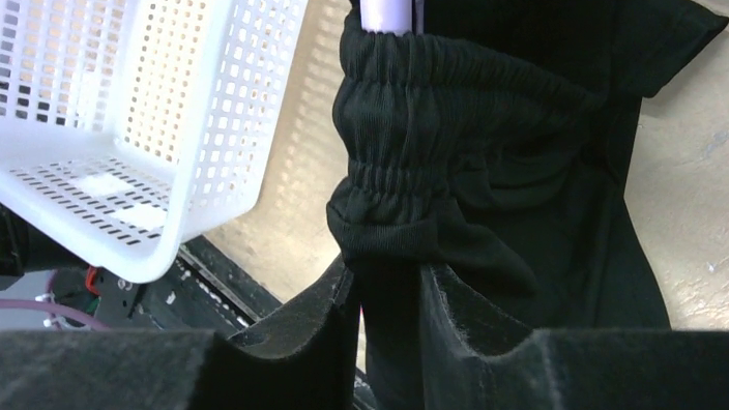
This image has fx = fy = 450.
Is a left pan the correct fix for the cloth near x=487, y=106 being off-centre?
no
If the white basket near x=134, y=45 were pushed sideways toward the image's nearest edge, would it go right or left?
left
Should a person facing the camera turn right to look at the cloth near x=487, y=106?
no
